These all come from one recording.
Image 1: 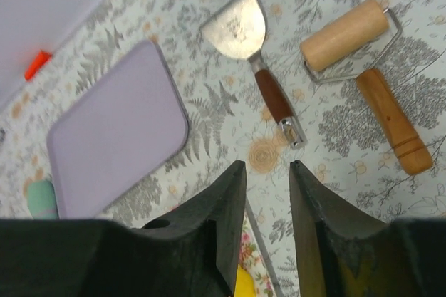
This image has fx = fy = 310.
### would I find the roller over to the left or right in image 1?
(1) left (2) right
(2) right

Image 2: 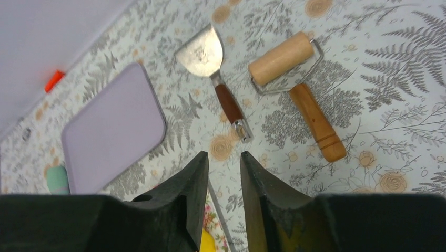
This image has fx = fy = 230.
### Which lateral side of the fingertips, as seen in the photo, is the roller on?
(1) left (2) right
(2) right

